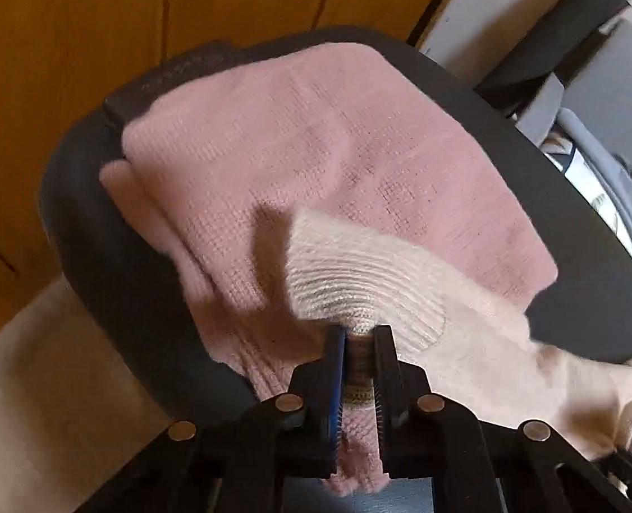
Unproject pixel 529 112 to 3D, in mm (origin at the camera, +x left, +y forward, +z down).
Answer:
(-408, 532, -279)

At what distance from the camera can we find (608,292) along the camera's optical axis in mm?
342

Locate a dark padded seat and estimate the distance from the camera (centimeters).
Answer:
(76, 209), 21.0 centimeters

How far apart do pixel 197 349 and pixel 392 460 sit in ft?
0.518

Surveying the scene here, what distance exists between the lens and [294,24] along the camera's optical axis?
0.580m

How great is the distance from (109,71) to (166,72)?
0.256m

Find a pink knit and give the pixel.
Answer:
[312,165]

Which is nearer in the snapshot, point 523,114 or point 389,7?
point 523,114

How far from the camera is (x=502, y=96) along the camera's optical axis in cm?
88.1

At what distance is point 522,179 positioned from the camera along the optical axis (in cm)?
38.4

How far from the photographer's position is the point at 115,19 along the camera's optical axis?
0.320 m

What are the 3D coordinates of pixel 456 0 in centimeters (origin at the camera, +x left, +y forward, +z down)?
(-51.3, 97.3, -98.6)

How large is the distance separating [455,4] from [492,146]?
105.7 centimetres

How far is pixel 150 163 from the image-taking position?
18.4cm

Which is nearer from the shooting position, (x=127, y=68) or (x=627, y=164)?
(x=127, y=68)

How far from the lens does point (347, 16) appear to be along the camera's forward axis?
0.649m

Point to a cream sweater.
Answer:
(390, 277)

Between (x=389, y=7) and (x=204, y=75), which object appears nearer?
(x=204, y=75)

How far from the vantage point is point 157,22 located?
1.219 ft

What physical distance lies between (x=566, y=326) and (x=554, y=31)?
95.8 cm
